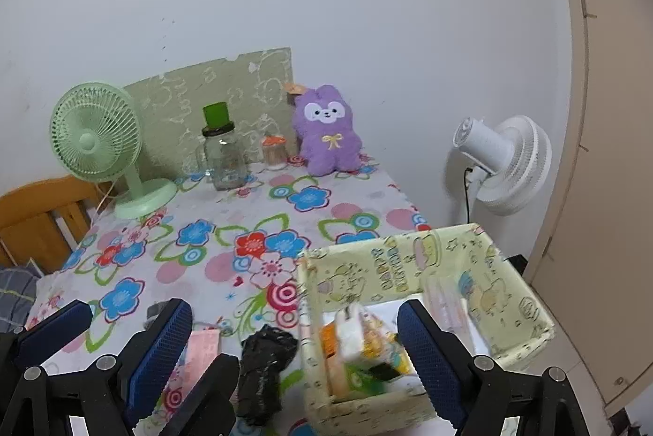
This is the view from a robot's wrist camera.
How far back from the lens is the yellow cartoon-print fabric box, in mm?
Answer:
~281 millimeters
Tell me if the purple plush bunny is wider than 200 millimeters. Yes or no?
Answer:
no
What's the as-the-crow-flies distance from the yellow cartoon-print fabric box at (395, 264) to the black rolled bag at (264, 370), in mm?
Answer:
~165 millimeters
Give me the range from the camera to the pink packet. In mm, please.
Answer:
~293 millimeters
